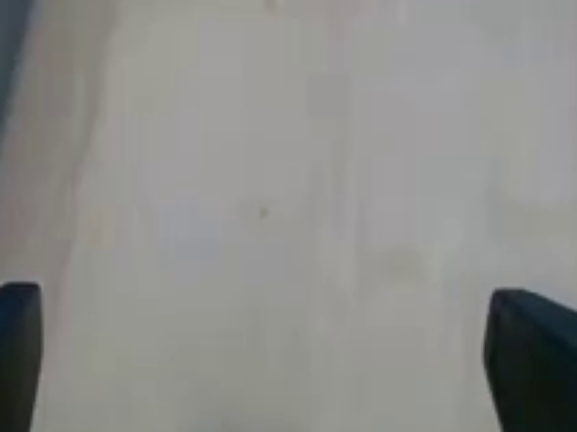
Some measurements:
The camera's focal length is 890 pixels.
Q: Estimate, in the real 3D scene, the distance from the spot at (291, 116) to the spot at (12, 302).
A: 3.3 in.
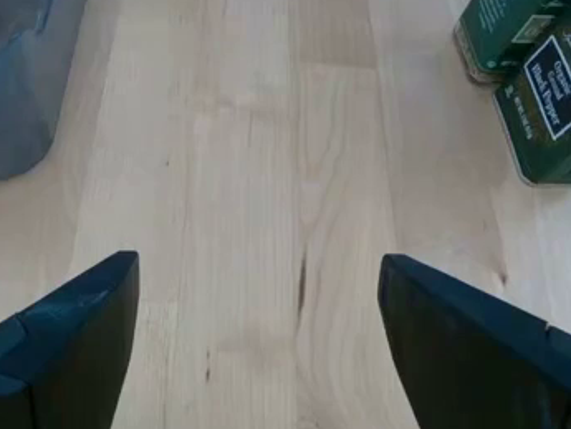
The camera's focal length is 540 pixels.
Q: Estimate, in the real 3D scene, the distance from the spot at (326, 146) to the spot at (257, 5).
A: 3.9 in.
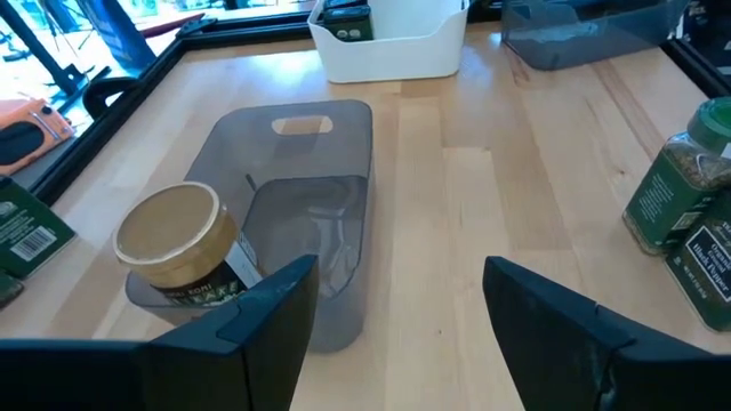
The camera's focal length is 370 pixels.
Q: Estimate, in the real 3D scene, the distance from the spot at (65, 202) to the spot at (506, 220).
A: 18.7 in.
